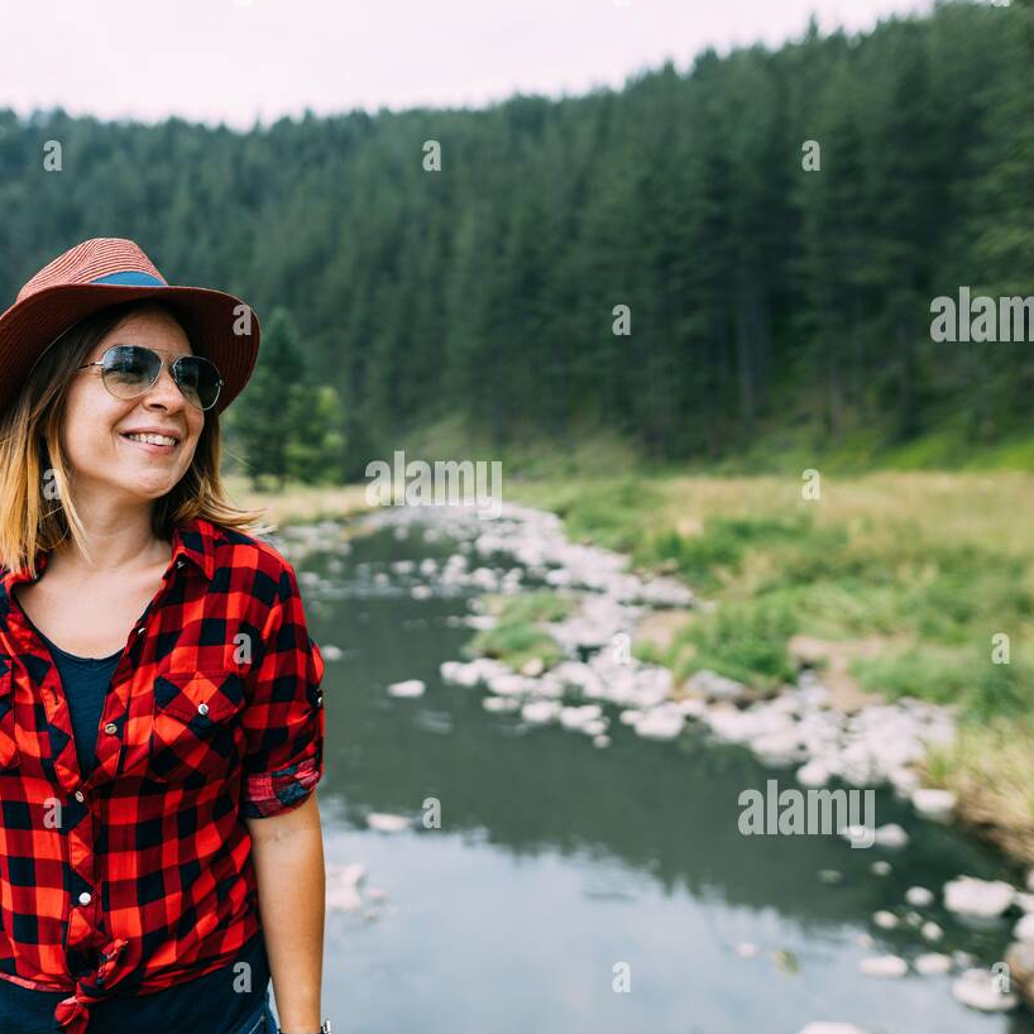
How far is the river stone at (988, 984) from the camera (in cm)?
423.8
